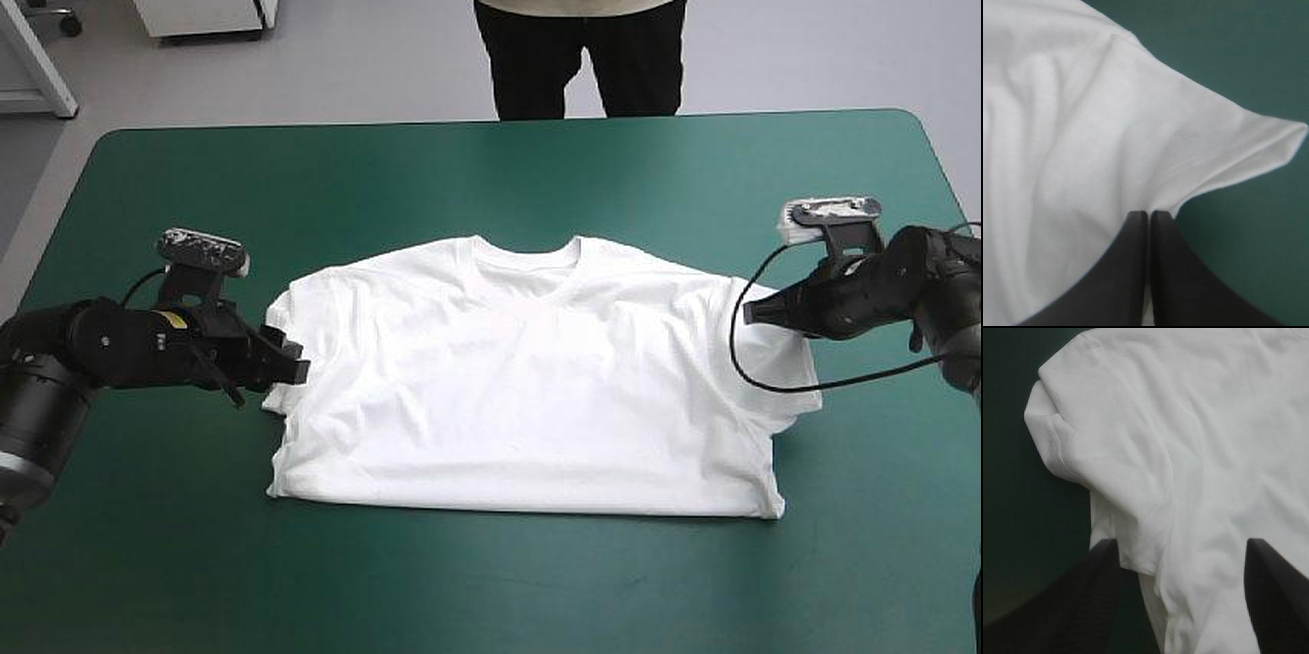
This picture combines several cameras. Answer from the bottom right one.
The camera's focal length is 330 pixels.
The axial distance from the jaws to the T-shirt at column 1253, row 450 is 17.3 cm.
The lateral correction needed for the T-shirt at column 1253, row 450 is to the right.
